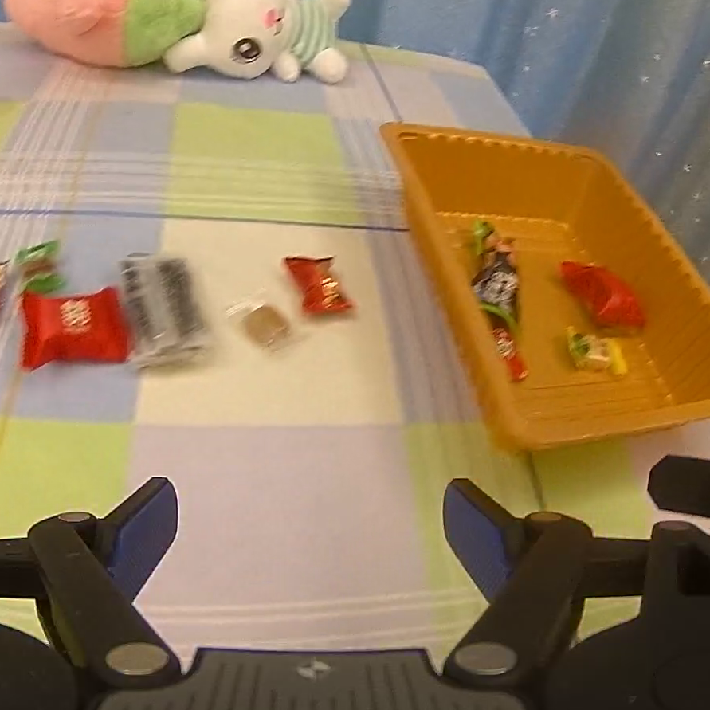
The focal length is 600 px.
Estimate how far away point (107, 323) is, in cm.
32.2
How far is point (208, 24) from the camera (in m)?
0.533
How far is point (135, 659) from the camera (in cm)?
6.0
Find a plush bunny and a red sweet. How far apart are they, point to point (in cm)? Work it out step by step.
Plush bunny: at (263, 21), depth: about 53.5 cm
Red sweet: at (64, 327), depth: about 30.2 cm
Difference across the image: about 32.6 cm
Depth difference = 53.5 - 30.2 = 23.3 cm
Total distance = sqrt(difference across the image^2 + depth difference^2) = sqrt(32.6^2 + 23.3^2) = 40.1 cm
